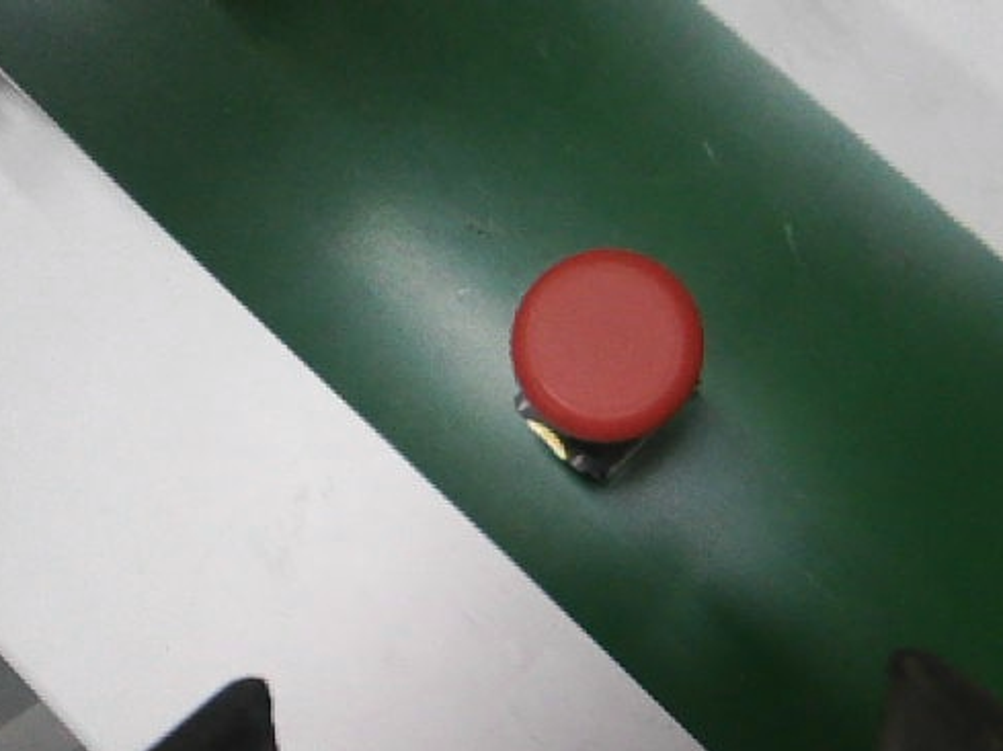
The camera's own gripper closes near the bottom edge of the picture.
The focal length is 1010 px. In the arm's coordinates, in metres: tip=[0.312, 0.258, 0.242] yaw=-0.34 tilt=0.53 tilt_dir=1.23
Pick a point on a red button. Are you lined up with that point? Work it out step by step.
Red button: at (606, 327)
Where the gripper would land: (592, 681)
Error right in the picture ≈ 0.004 m
Error up in the picture ≈ 0.068 m
Picture right, in the arm's axes = (cos(yaw), sin(yaw)) = (cos(-0.34), sin(-0.34)) = (0.943, -0.333)
Picture up, in the arm's axes = (-sin(yaw), cos(yaw)) = (0.333, 0.943)
Move = error right × picture right + error up × picture up = 0.004 × (0.943, -0.333) + 0.068 × (0.333, 0.943) = (0.026, 0.063) m
New position = tip + move = (0.312, 0.258) + (0.026, 0.063) = (0.338, 0.321) m
Distance to move = √(0.026² + 0.063²) = 0.068 m
Lined up (within 0.02 m)? 0.068 ≥ 0.02, so no
